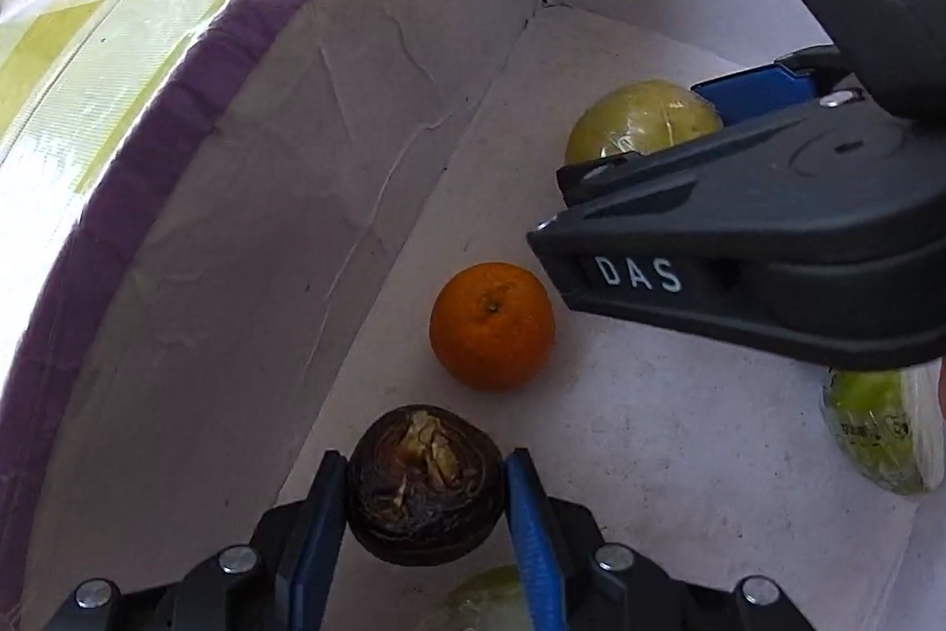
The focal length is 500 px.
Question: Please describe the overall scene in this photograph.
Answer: The photograph looks down into a pale container with a purple rim, in which several round, fruit-like items rest. A gripper with blue inner pads holds a dark brown, wrinkled item near the bottom of the view, close to an orange citrus fruit. Another black gripper extends in from the right, near a yellowish-green round item, and a green item in clear wrapping lies at the right edge.

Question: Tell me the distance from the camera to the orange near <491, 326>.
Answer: ~13.4 centimetres

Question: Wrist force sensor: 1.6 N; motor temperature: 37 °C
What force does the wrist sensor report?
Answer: 1.6 N

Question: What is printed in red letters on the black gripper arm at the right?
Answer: The letters on the black arm are white rather than red, and they read "DAS".

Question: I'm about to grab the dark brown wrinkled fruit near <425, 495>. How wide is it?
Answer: ~3.6 centimetres

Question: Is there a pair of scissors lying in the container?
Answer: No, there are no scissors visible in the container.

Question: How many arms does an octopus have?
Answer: An octopus has eight arms.

